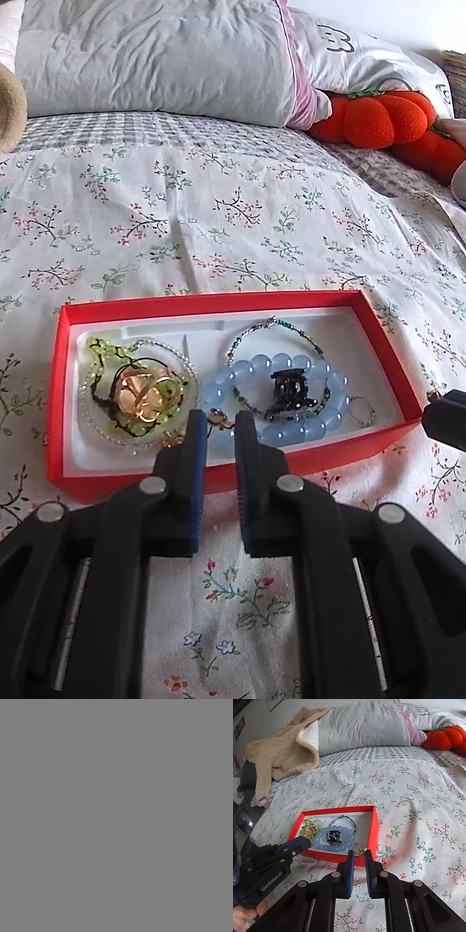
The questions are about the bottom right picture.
In terms of distance to the camera, between the beige blanket at column 284, row 753 and the black clip at column 333, row 836 the larger belongs to the beige blanket.
The estimated depth of point column 289, row 795 from the camera is 52 cm.
From where the picture was taken, the red box at column 339, row 808 is about 21 cm away.
The extra depth of point column 292, row 807 over point column 318, row 858 is 20 cm.
Point column 300, row 749 sits 66 cm from the camera.
The red box at column 339, row 808 and the beige blanket at column 284, row 753 sit about 93 cm from each other.
The estimated distance from the black clip at column 333, row 836 to point column 332, row 778 is 30 cm.
The actual distance between point column 300, row 749 and point column 287, row 877 is close to 81 cm.
